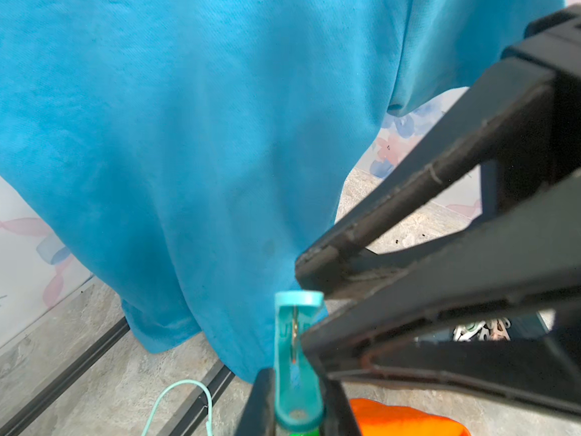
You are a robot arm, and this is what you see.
Input: Estimate the real-world distance between the point at 490,387 and the teal plastic clothespin located at 287,379.
Output: 4.8 cm
Input: Tell me if the teal plastic clothespin located at 287,379 is farther away than the point at 96,9. Answer yes or no.
Output: no
Input: How far is the point at 96,9 to the point at 115,254?
Output: 24.4 cm
Input: Between the point at 490,387 and the point at 48,222, which is nearer the lens?
Output: the point at 490,387
